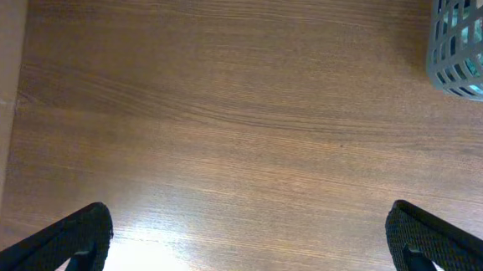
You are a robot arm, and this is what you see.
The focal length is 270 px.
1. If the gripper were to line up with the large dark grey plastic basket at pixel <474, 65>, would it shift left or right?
right
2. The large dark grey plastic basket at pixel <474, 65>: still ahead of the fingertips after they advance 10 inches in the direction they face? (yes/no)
No
